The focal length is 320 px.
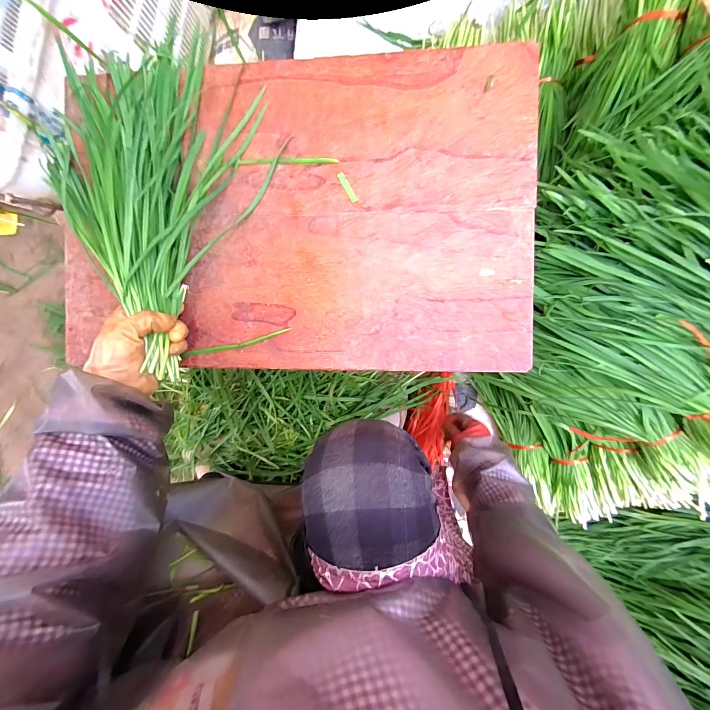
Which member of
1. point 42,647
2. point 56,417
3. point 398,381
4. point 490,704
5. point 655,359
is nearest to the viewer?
point 490,704

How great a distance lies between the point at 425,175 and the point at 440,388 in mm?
420

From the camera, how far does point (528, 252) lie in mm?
368

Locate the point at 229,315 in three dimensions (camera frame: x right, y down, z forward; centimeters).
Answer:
(-16.0, -5.0, 40.0)

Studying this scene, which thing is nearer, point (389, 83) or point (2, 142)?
point (389, 83)

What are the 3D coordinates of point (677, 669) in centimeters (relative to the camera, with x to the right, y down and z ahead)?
(56.7, 55.3, 55.4)

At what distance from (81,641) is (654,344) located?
0.689m

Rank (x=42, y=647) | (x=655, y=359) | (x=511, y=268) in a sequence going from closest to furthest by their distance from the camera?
(x=42, y=647), (x=511, y=268), (x=655, y=359)

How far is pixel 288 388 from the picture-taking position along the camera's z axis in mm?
641

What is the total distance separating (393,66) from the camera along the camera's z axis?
1.242 feet

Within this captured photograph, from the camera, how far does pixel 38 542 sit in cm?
25.5

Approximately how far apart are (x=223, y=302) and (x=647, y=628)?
0.919 meters

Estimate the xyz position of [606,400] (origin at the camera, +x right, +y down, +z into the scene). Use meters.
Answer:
(0.399, 0.072, 0.501)

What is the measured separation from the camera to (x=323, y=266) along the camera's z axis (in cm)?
38.7

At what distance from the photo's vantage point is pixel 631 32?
458mm

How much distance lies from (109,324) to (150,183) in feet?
0.556

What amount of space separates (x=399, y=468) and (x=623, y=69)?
2.135 feet

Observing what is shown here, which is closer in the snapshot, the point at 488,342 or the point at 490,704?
the point at 490,704

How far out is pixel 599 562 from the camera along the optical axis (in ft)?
2.256

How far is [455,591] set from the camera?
0.270 m

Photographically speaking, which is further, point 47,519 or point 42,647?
point 47,519

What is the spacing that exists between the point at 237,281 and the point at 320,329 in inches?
4.79

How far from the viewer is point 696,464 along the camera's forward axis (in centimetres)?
47.9
